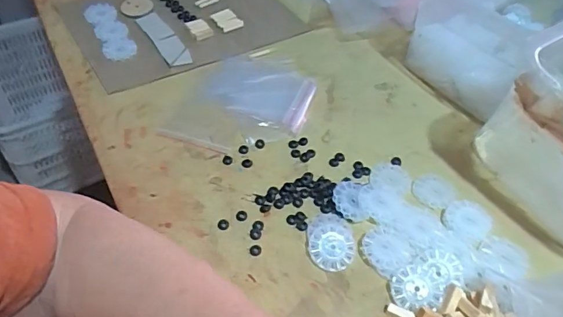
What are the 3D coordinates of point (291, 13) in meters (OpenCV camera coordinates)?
(0.014, -0.206, 0.649)

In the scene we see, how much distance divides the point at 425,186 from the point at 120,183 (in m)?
0.29

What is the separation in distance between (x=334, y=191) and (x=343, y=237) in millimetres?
48

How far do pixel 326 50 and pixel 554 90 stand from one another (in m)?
0.30

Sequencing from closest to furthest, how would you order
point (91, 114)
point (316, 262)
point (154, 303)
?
point (154, 303)
point (316, 262)
point (91, 114)

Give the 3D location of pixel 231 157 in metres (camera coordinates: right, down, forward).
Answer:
(-0.050, -0.001, 0.461)

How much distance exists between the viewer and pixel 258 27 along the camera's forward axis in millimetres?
608

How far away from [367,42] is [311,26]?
0.08 m

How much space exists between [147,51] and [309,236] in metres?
0.31

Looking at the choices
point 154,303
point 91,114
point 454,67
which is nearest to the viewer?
point 154,303

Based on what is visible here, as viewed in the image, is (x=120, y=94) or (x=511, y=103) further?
(x=120, y=94)

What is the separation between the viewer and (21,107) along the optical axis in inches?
55.40

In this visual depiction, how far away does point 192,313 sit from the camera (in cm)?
23.8

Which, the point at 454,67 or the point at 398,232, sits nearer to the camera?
the point at 398,232

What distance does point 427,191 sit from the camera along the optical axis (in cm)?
45.4

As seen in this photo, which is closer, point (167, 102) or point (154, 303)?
point (154, 303)

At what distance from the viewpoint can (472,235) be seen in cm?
41.8

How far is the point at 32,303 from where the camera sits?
0.945ft

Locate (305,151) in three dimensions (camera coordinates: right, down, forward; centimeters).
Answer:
(2.4, -0.7, 47.5)

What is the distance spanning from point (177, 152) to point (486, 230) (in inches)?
11.86

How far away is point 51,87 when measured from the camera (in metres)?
1.36

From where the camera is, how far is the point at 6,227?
25.6 cm

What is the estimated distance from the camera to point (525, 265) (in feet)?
1.34
